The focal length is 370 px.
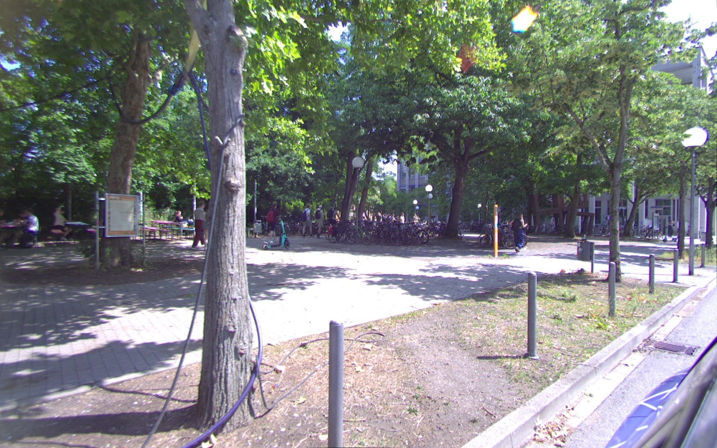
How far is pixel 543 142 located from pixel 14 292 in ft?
59.6

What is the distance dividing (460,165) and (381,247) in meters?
8.29

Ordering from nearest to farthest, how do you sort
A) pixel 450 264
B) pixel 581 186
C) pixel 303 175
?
pixel 450 264 < pixel 303 175 < pixel 581 186

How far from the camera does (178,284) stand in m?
6.78

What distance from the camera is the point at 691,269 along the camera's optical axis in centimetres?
1158

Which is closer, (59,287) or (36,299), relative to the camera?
(36,299)

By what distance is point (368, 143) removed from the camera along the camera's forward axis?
19544 mm

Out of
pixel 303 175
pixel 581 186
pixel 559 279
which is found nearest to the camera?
pixel 559 279

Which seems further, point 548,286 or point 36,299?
point 548,286

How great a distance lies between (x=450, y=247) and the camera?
16.6 m

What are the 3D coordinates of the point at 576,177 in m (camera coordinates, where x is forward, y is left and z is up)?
(24.35, -14.64, 2.70)

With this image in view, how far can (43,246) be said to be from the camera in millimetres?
13064

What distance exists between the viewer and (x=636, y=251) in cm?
1710

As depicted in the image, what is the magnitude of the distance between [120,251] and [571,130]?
44.5 feet

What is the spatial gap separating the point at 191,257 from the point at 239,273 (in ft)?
11.2

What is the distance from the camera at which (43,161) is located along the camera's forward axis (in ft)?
48.7

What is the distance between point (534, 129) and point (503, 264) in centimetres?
641

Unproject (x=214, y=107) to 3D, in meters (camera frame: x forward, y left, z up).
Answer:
(2.41, 0.90, 0.70)

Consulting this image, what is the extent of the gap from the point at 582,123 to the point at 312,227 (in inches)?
740

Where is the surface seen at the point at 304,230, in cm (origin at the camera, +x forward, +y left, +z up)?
(2332, 312, -65)

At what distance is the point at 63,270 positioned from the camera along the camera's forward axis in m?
7.88

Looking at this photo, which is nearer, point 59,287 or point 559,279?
point 59,287

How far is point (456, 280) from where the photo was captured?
25.9ft
